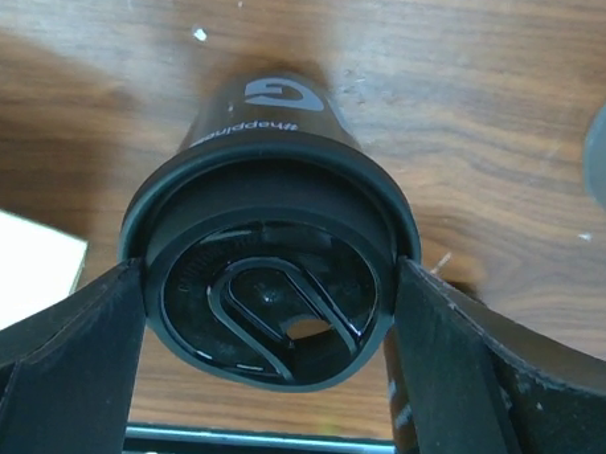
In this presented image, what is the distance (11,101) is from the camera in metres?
0.220

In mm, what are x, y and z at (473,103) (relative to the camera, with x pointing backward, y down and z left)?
(-241, -57, -78)

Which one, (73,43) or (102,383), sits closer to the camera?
(102,383)

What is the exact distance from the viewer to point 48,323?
9.1 cm

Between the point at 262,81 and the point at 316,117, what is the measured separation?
0.169 feet

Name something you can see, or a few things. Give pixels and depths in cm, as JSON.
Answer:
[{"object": "takeout coffee", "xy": [271, 298], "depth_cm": 14.5}]

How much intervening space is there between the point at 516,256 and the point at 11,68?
27.5 centimetres

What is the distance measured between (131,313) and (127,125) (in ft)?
0.463

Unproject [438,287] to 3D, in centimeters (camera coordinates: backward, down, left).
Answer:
(-11.5, 1.3, -2.9)

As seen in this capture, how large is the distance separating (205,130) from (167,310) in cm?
5.3

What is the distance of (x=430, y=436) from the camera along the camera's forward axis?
10.5 centimetres

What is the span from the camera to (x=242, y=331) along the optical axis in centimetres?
14.3

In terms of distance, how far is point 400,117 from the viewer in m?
0.242

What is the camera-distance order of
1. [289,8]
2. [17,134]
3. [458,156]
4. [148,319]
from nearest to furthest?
1. [148,319]
2. [289,8]
3. [17,134]
4. [458,156]

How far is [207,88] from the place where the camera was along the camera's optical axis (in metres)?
0.225

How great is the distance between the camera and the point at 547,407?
0.061m

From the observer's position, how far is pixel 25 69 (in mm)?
212

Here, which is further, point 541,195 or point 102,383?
point 541,195
